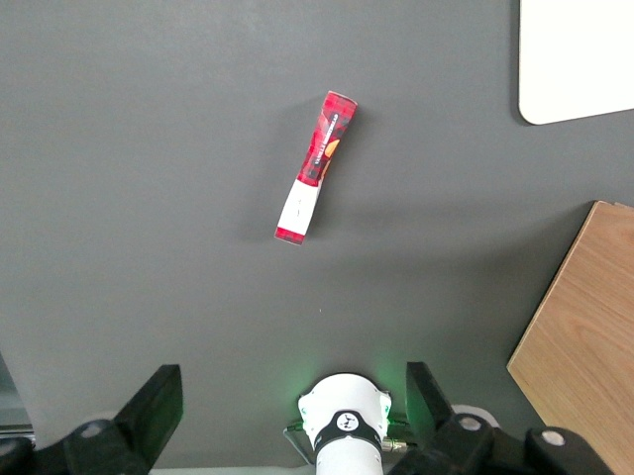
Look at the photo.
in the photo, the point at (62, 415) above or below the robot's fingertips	below
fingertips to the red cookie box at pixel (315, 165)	0.391 metres
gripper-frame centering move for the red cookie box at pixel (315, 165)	0.009 metres right, 0.095 metres up
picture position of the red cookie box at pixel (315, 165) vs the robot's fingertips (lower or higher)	higher
